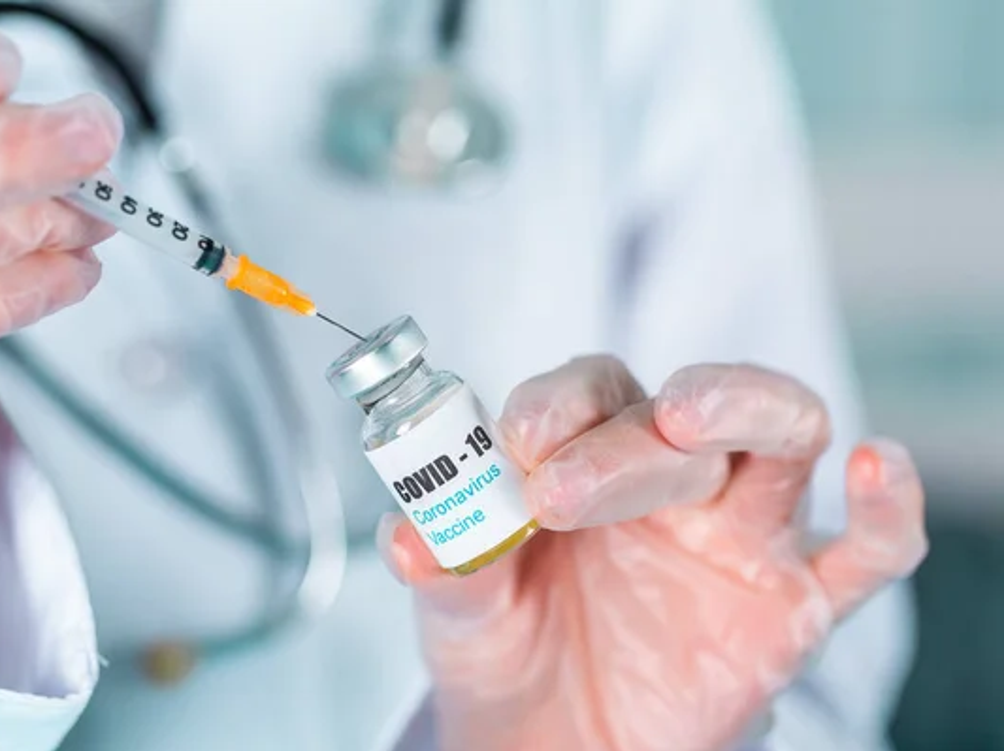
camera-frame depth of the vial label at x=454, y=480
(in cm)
about 38 centimetres
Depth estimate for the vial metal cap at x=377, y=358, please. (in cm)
about 38 centimetres
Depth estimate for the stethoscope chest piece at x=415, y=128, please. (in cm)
about 54 centimetres
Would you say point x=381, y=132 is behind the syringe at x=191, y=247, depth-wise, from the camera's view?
yes
